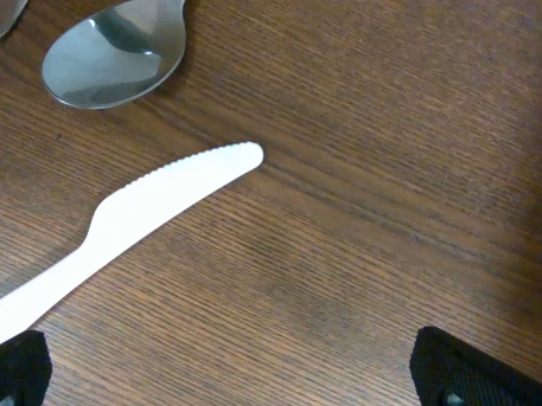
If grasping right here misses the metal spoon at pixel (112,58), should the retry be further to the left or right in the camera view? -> left
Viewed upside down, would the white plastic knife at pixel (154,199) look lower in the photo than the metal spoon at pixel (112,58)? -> no
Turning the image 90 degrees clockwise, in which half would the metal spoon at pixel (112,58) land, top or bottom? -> top
